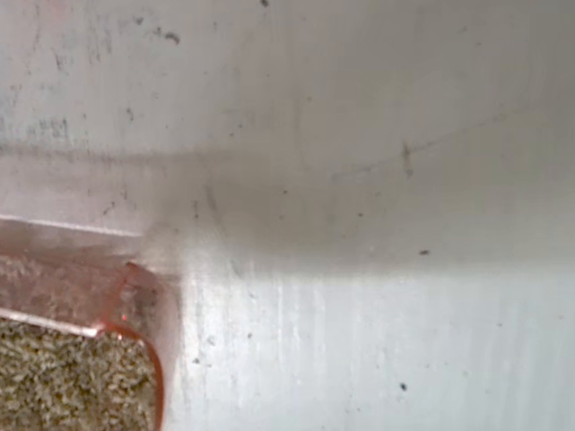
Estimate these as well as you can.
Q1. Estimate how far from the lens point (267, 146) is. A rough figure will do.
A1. 0.13 meters

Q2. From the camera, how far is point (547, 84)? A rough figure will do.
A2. 0.14 meters

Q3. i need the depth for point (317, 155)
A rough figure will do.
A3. 0.13 meters

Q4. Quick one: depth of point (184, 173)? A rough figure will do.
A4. 0.13 meters

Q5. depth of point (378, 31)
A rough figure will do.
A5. 0.13 meters

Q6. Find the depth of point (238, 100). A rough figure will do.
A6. 0.13 meters

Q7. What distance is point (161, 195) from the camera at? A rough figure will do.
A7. 0.13 meters

